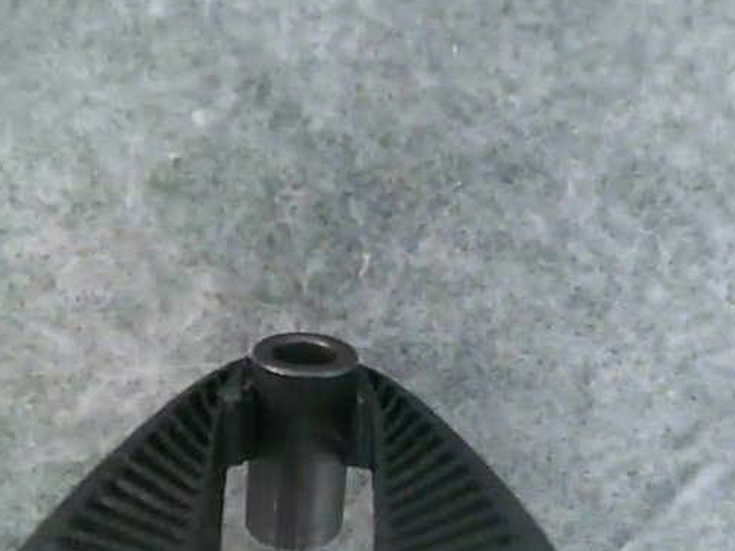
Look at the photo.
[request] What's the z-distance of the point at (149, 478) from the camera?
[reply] around 9.3 cm
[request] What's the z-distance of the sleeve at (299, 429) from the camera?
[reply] around 11.4 cm
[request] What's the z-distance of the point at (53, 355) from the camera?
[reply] around 13.5 cm
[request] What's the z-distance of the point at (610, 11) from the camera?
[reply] around 14.1 cm
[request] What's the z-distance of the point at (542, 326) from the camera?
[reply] around 14.3 cm
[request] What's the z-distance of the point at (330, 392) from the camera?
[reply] around 11.3 cm
